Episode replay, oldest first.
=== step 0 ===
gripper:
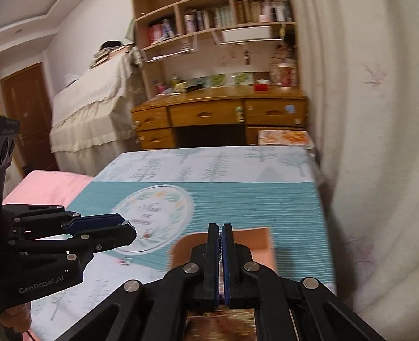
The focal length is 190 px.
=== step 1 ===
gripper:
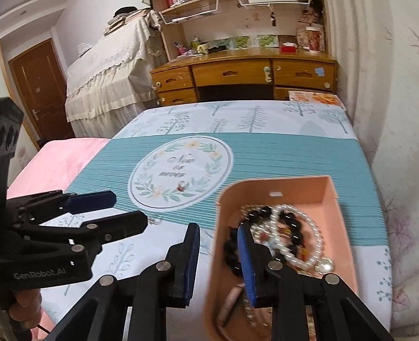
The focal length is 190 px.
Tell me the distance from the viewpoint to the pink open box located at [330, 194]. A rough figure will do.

7 in.

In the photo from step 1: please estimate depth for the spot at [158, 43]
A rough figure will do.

50 in.

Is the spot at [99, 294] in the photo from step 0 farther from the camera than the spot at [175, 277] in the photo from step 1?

Yes.

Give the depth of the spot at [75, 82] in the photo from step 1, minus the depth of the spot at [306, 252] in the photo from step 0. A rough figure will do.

56 in.

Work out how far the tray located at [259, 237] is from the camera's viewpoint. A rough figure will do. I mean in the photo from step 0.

10 in.

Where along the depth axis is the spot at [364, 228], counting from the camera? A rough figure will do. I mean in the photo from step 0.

12 in.

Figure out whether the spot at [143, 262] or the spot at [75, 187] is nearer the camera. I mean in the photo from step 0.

The spot at [143, 262].

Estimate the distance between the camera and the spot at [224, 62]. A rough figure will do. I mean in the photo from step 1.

39 in.

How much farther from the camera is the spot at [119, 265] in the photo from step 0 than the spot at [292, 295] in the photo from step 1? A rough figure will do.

9 in.

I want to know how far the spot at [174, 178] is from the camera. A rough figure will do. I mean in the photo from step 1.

13 in.

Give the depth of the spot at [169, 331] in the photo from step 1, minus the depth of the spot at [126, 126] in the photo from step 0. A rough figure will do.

-50 in.

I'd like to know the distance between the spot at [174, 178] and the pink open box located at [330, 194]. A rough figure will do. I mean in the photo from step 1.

10 in.

